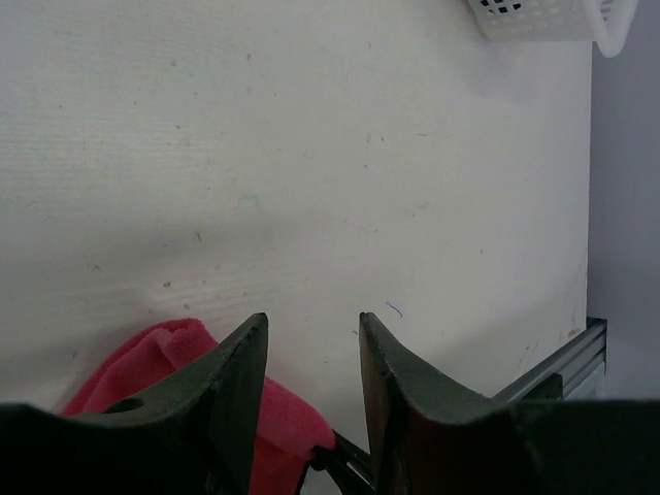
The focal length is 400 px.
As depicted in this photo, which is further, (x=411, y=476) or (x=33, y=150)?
(x=33, y=150)

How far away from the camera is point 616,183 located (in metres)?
0.608

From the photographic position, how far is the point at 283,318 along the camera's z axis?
25.3cm

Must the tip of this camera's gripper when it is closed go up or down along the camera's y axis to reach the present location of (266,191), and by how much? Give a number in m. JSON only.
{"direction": "up", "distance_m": 0.060}

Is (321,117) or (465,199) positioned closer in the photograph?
(321,117)

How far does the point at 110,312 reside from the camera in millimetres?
189

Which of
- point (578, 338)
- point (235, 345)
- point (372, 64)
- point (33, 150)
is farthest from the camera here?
point (578, 338)

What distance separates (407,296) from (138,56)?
0.247 meters

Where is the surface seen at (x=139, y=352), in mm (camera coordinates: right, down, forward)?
(-90, 46, 182)

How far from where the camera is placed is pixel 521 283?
1.531 feet

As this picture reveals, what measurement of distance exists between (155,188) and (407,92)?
21.0 cm

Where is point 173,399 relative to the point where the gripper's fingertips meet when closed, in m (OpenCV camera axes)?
(-0.022, 0.003, -0.075)

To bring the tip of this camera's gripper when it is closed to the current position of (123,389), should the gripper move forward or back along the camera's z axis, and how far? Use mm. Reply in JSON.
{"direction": "forward", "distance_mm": 32}

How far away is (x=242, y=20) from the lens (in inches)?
8.77

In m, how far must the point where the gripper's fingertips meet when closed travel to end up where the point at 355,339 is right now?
0.155

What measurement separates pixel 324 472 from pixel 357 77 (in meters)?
0.280

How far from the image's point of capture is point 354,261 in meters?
0.290

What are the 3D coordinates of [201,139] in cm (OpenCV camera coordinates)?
(-7.2, -5.9, 21.2)

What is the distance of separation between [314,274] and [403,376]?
7.21 inches

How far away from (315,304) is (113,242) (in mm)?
128

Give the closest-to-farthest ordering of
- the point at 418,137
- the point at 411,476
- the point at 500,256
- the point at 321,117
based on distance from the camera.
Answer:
the point at 411,476 < the point at 321,117 < the point at 418,137 < the point at 500,256

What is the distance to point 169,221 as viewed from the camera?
204 mm

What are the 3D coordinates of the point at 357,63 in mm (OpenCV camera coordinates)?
(14, -131, 280)

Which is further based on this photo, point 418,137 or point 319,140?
point 418,137

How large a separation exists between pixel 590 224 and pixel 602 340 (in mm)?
198

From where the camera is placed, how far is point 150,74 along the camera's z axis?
0.634ft

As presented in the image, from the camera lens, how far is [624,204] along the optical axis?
605 mm
